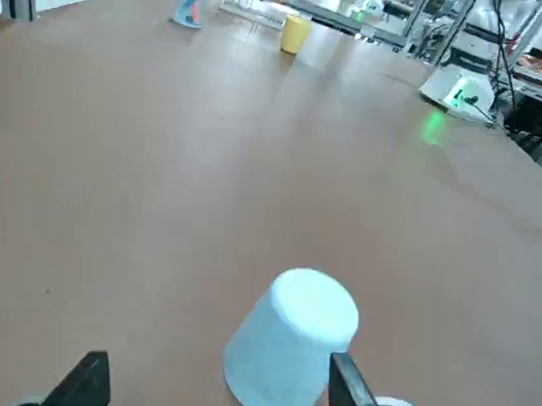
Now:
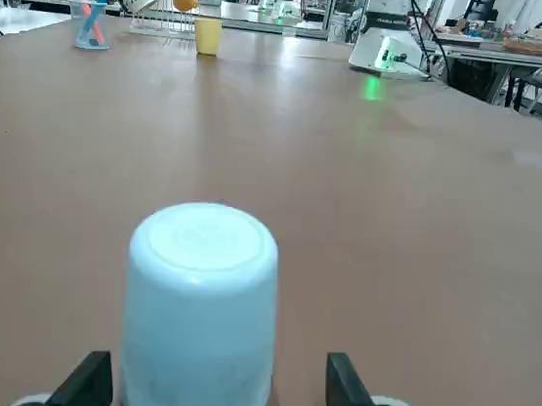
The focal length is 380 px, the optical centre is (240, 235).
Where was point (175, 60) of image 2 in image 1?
[259, 51]
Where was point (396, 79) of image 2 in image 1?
[460, 119]
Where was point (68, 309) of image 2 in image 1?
[185, 302]
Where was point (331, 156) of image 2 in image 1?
[387, 202]
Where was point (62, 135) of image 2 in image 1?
[168, 130]
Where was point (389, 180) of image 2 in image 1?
[431, 238]
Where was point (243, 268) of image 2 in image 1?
[340, 331]
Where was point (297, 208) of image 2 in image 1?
[352, 250]
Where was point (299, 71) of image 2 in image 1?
[370, 89]
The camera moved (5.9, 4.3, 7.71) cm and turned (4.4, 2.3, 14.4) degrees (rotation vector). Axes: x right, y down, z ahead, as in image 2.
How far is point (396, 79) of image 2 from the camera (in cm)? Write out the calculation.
Same point in image 1: (460, 119)
Lens distortion: small
With the camera's turn undone = (460, 119) rotated by (-4.4, -2.3, -14.4) degrees = (405, 105)
Disparity in y = 105 - 79 = 26 px
Pixels from centre = 105 - 235 = -130 px
Depth = (focal length * move down - pixels from centre * move ahead) / disparity = (380 * 4.3 - (-130) * 7.71) / 26 = (1634 - (-1002.3)) / 26 = 2636.3 / 26 = 101.4 cm
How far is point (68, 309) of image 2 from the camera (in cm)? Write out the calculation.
Same point in image 1: (185, 302)
Lens distortion: small
With the camera's turn undone = (185, 302) rotated by (-4.4, -2.3, -14.4) degrees = (191, 347)
Disparity in x = 191 - 68 = 123 px
Pixels from centre = 191 - 240 = -49 px
Depth = (focal length * move right - pixels from centre * move ahead) / disparity = (380 * 5.9 - (-49) * 7.71) / 123 = (2242 - (-377.79)) / 123 = 2619.79 / 123 = 21.3 cm
